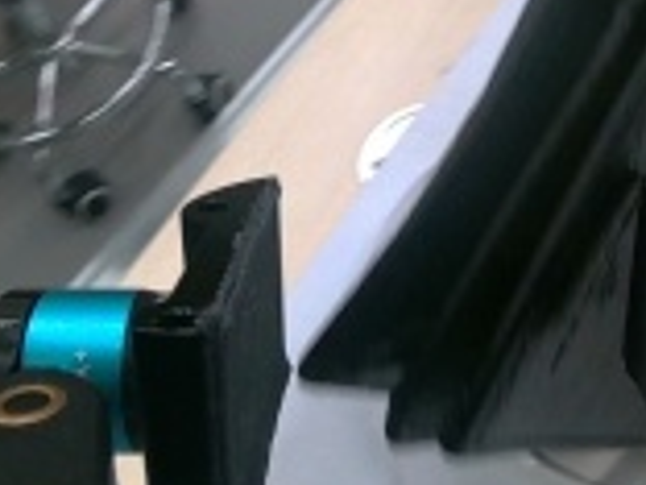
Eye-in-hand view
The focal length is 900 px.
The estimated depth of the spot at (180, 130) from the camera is 1227 mm.
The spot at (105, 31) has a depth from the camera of 1271 mm.
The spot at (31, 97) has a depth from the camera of 1274 mm.
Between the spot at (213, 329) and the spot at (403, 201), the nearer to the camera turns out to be the spot at (213, 329).
